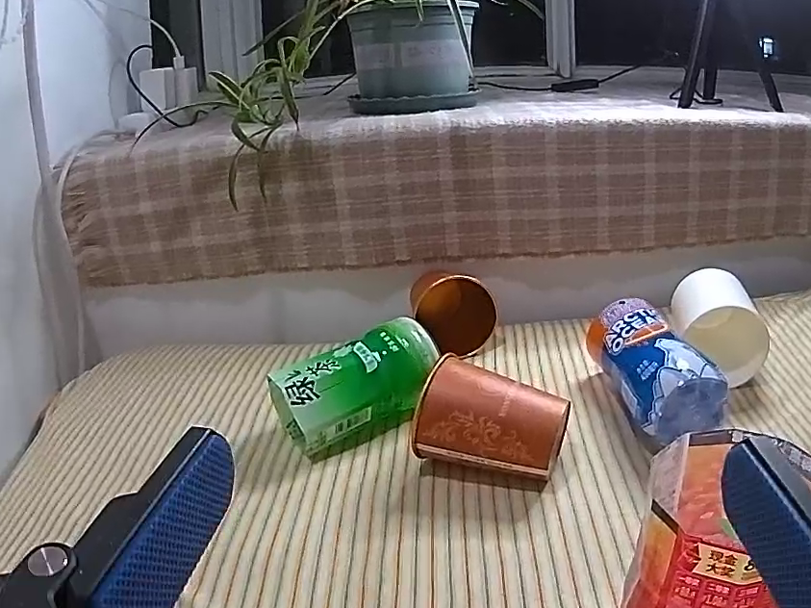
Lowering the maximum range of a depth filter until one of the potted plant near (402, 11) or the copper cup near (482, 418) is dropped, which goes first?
the potted plant
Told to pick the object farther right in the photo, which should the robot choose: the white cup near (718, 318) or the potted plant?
the white cup
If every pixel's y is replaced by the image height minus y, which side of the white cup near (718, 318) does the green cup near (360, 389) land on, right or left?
left
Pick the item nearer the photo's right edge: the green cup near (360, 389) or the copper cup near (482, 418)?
the copper cup
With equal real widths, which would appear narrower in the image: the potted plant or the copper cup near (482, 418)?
the potted plant
